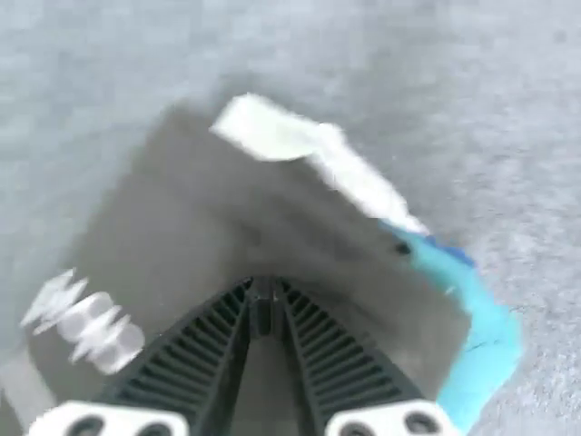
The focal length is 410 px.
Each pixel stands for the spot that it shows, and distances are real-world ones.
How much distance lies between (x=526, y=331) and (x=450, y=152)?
13.3cm

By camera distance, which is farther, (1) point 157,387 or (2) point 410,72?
(2) point 410,72

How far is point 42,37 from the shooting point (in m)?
0.17

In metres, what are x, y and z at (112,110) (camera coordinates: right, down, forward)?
(-0.083, -0.048, 0.183)

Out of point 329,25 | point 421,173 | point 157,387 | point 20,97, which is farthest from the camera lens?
point 421,173

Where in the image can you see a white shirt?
[300, 150]

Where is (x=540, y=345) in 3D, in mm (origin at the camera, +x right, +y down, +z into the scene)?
(163, 86, 277)

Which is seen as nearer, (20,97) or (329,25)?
(20,97)

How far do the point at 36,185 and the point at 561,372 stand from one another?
1.111ft

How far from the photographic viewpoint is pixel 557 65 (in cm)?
25.8

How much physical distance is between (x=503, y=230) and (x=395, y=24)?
140 mm

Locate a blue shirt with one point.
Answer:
(472,337)

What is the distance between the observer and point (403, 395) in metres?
0.08

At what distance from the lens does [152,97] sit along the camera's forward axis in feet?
0.61

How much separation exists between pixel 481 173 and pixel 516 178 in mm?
27

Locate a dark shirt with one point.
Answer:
(228, 219)

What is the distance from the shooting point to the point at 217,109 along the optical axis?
197mm

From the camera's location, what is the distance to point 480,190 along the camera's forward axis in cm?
24.9

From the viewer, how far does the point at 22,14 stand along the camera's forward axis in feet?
0.55

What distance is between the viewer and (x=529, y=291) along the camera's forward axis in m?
0.27
